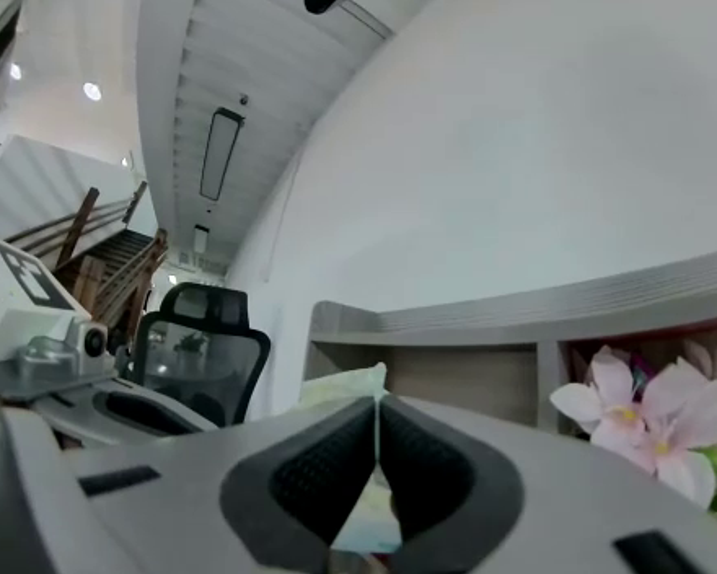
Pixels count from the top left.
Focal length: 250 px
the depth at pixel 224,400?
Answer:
0.784 meters
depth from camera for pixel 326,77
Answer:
1.338 meters
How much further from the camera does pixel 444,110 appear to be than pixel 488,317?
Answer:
0.184 meters
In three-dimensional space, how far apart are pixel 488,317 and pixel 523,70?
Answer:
0.440 meters
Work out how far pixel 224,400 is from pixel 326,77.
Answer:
1.909 meters
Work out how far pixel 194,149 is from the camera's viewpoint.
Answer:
2.038 meters
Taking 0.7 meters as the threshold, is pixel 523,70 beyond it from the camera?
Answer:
no
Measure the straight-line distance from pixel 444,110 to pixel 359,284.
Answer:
0.438 meters
